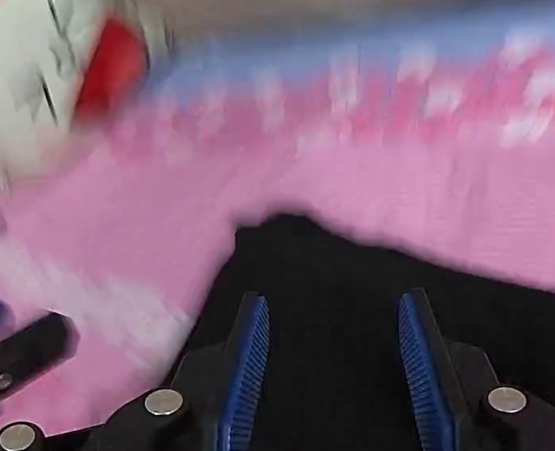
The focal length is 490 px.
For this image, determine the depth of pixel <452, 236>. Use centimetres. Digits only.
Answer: 23.9
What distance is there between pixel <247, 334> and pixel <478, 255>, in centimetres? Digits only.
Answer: 15.6
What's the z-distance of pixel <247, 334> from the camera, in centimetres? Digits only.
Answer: 10.6
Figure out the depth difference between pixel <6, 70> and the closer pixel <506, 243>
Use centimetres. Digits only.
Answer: 42.7
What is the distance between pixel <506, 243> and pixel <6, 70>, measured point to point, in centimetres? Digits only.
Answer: 71.7
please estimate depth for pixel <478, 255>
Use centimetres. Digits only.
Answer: 22.4
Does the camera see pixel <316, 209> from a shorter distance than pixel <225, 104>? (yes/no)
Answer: Yes
